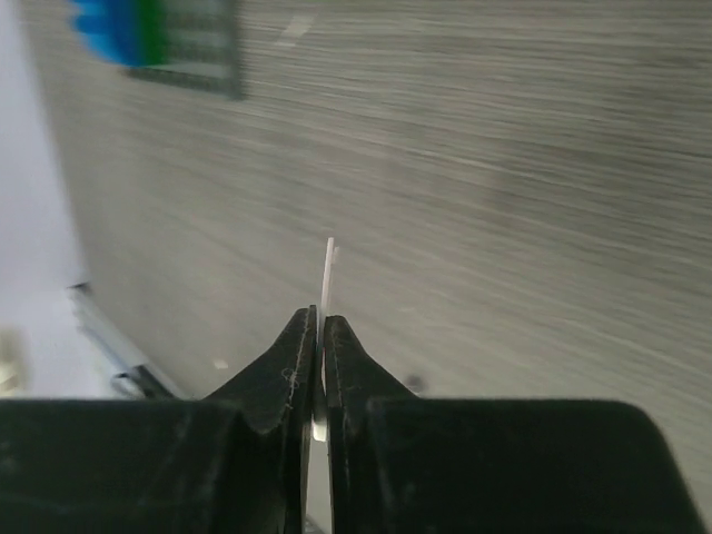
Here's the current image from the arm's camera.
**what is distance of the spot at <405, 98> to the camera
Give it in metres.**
0.201 metres or so.

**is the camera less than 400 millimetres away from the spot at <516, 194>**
Yes

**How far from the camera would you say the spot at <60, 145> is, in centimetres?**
Depth: 50.8 centimetres.

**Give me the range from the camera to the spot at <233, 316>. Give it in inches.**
14.6 inches, roughly.

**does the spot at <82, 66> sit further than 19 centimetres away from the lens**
Yes

